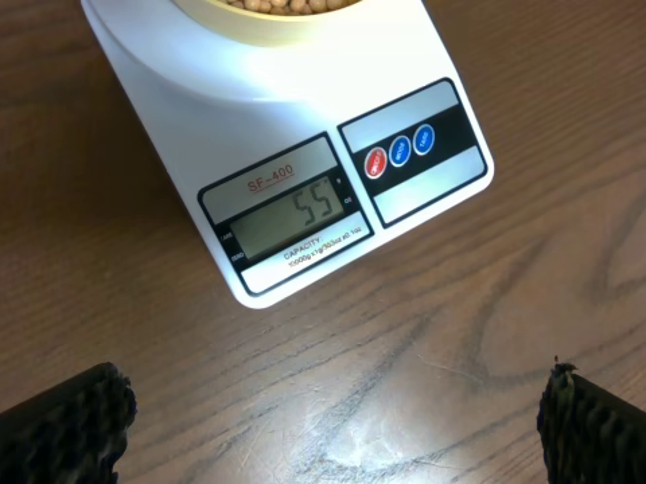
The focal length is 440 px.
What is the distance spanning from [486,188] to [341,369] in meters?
0.13

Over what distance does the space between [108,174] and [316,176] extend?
0.327 feet

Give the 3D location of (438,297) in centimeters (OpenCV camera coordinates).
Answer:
(6.3, 3.1, 23.7)

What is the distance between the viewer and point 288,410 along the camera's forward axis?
0.22 m

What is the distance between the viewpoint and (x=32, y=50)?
0.21m

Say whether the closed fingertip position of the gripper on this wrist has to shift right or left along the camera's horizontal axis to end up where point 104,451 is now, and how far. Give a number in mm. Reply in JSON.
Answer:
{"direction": "left", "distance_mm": 48}

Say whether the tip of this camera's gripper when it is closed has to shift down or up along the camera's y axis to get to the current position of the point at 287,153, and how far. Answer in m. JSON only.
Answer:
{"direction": "up", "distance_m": 0.075}

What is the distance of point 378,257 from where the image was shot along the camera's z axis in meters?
0.23

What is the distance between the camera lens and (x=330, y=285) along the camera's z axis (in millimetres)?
227

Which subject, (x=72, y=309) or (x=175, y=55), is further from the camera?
(x=72, y=309)

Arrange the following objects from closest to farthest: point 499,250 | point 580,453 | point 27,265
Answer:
point 580,453 < point 27,265 < point 499,250

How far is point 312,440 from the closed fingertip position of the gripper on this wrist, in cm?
14.2

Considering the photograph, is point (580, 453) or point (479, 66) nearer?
point (580, 453)

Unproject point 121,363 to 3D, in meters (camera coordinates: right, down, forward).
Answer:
(-0.094, 0.057, 0.208)

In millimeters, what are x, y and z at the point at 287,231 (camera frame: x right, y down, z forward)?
(-16, -5, 207)

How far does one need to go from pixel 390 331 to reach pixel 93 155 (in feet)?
0.56

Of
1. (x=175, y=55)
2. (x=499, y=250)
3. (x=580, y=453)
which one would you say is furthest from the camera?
(x=499, y=250)

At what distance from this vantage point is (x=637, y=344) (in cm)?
25.6

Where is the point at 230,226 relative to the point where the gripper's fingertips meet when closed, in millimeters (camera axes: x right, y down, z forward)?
(-45, -41, 106)

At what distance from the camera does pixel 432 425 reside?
231mm

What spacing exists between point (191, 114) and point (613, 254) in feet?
0.83

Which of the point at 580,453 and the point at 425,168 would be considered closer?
the point at 580,453

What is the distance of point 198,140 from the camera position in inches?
7.77

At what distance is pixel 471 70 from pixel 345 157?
10.3 centimetres

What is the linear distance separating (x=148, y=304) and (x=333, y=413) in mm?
106

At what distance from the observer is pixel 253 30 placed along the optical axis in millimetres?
157

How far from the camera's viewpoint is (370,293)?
230 mm
